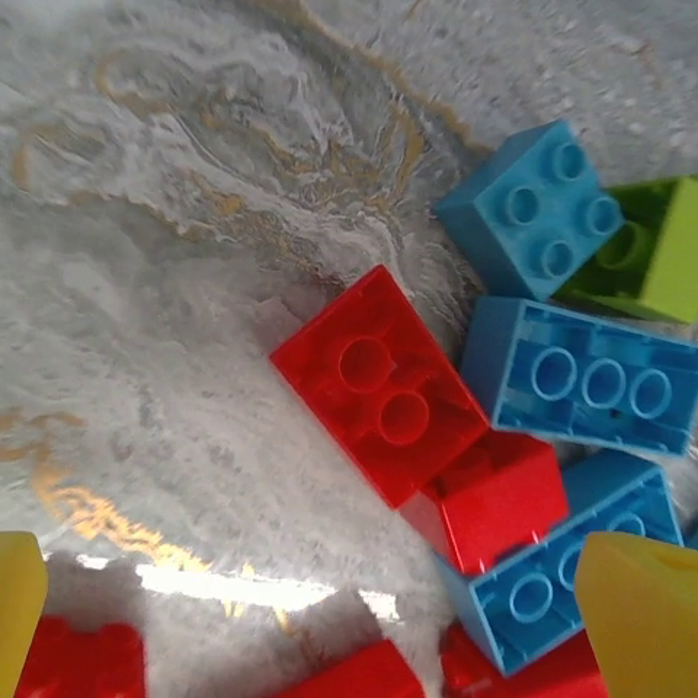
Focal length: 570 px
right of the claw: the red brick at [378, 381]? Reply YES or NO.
YES
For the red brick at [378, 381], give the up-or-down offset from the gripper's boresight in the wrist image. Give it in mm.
11 mm up
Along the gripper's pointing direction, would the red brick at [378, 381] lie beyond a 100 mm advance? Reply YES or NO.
NO
